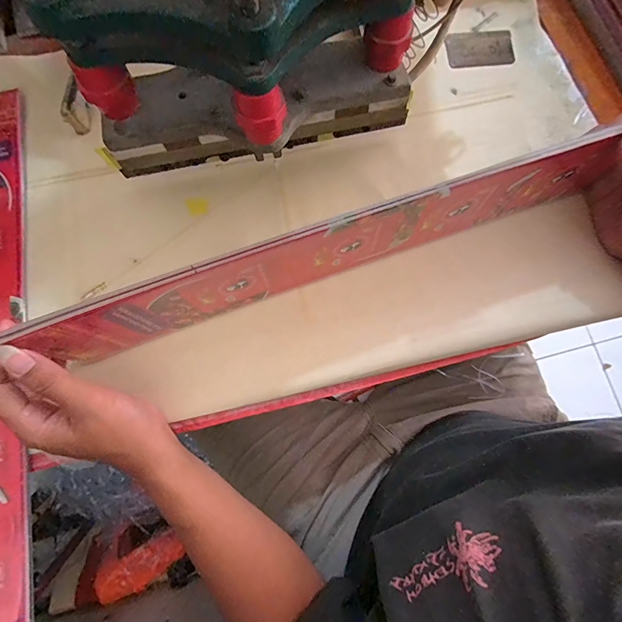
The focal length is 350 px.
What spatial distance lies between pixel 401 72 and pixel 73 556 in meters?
1.353

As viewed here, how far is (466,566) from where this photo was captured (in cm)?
22.5

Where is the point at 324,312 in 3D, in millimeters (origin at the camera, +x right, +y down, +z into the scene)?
(14, 1, 366)

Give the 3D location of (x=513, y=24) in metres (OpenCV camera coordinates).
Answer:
(0.251, -0.354, 0.434)

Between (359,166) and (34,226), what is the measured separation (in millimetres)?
359

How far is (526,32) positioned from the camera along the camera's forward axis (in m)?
0.435

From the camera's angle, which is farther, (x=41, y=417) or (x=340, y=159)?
(x=340, y=159)

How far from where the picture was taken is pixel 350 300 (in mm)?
366

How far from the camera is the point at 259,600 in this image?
0.304 metres

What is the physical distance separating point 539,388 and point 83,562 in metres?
1.240

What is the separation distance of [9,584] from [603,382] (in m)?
1.499

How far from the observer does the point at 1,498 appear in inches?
12.84

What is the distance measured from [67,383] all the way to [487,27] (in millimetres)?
597

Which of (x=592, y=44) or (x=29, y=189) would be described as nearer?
(x=29, y=189)

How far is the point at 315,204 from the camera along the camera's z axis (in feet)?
1.288

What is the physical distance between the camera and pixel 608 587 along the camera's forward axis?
165 mm

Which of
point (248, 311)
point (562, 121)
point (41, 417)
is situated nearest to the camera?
point (41, 417)

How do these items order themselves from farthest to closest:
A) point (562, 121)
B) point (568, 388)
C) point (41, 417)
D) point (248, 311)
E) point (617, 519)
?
point (568, 388) → point (562, 121) → point (248, 311) → point (41, 417) → point (617, 519)

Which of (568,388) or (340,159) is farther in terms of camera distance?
(568,388)

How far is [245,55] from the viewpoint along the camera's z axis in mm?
222

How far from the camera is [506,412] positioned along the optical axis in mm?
481

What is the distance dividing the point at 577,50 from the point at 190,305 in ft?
1.829

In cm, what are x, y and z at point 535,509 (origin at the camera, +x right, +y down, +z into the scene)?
(15.2, 13.4, 23.8)
